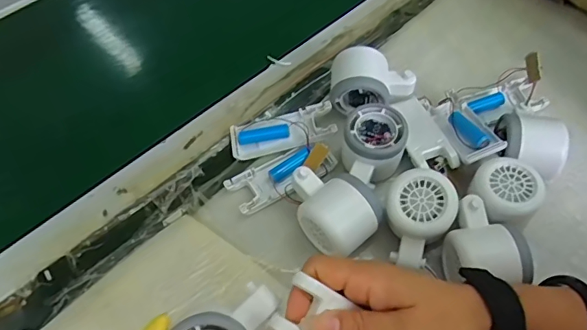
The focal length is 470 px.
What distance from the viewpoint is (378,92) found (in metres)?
0.459

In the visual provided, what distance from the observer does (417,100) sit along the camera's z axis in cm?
48.9

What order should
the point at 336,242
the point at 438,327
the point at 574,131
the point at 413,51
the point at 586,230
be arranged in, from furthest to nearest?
the point at 413,51 > the point at 574,131 > the point at 586,230 > the point at 336,242 > the point at 438,327

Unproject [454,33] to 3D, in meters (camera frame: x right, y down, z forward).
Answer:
(0.186, -0.151, 0.541)

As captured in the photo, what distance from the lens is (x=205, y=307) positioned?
0.382 metres

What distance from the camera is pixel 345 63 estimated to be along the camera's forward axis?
47.6cm

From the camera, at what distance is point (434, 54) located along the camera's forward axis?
535 mm

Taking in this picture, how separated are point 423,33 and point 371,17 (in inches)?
2.67

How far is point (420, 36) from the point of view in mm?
548

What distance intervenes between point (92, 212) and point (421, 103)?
341 millimetres

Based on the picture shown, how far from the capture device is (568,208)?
435 mm

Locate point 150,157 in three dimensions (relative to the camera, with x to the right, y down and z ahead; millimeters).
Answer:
(-143, -7, 474)

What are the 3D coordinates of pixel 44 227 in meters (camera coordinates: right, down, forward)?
(-0.230, 0.058, 0.443)

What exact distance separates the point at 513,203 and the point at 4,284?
435 mm

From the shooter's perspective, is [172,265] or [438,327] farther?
[172,265]

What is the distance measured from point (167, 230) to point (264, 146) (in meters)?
0.126

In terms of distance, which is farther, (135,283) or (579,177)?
(579,177)

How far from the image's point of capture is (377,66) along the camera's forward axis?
474mm

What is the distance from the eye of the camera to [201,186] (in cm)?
46.1

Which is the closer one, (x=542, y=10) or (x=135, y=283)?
(x=135, y=283)

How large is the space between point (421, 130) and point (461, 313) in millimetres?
219

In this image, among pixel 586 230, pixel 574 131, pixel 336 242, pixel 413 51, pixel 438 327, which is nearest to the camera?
pixel 438 327

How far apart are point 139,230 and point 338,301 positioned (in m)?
0.223
